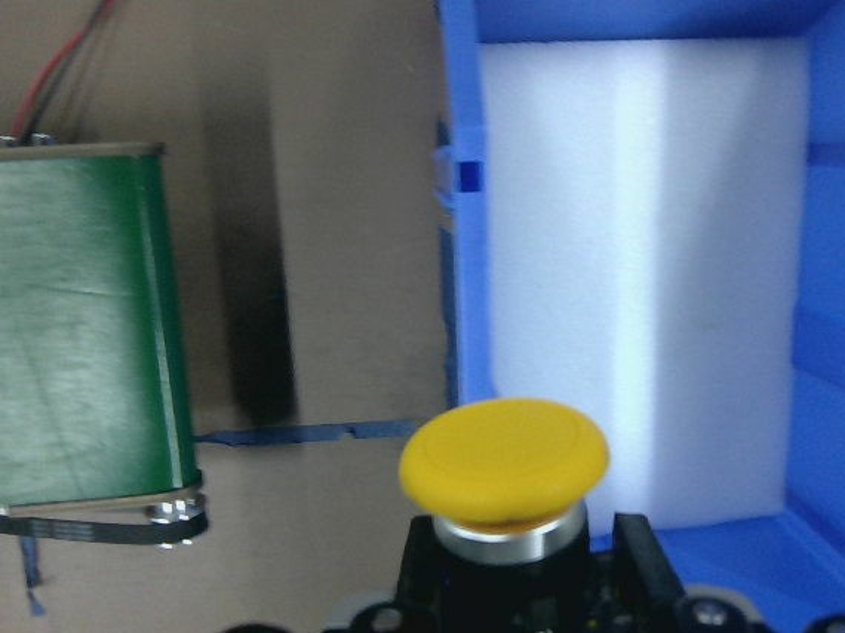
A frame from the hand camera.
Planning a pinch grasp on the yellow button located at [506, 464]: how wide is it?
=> 4.4 centimeters.
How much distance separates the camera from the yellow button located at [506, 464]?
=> 14.3 centimeters.
